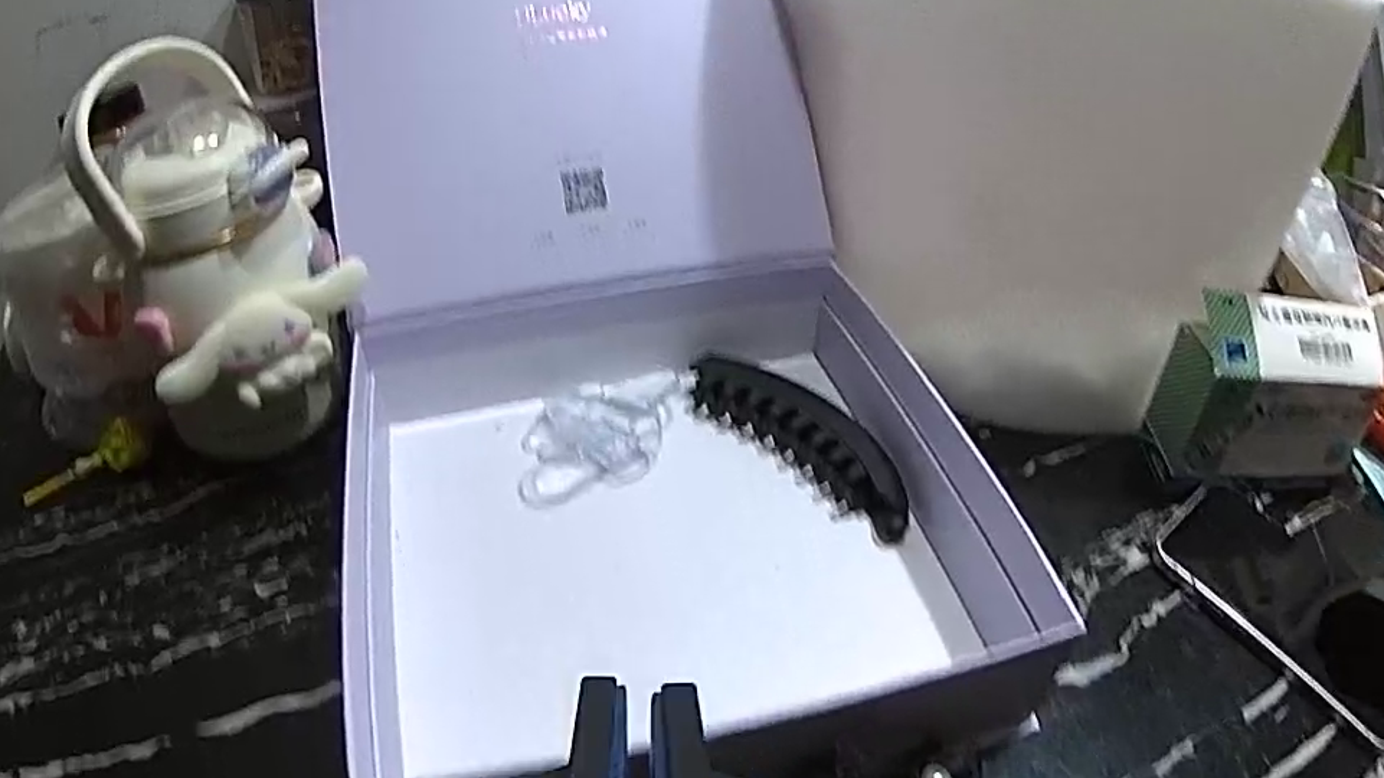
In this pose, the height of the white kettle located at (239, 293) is 161 millimeters.
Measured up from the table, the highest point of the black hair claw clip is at 22 millimeters.
